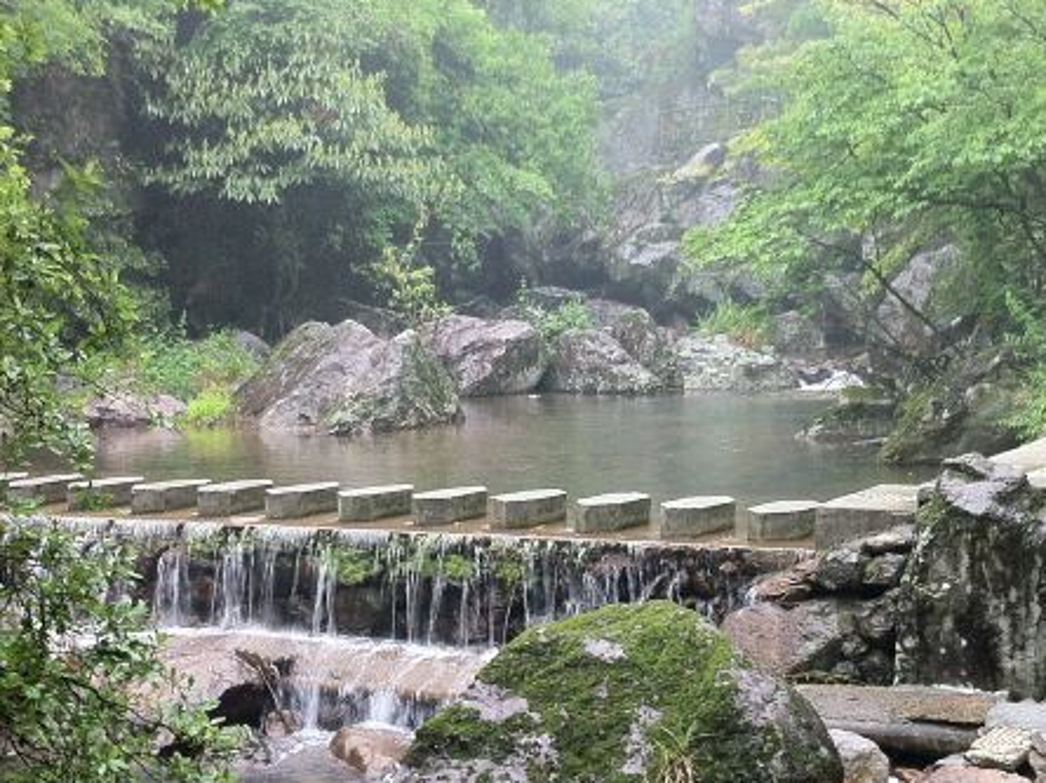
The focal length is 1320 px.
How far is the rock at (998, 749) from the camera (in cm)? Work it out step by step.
Edges: (963, 754), (1030, 754)
Physical size: about 31.2 cm
Apparent size = 1030 - 963 = 67 px
Distance from the camera = focal length * physical size / apparent size = 1320 * 31.2 / 67 = 614.7 cm
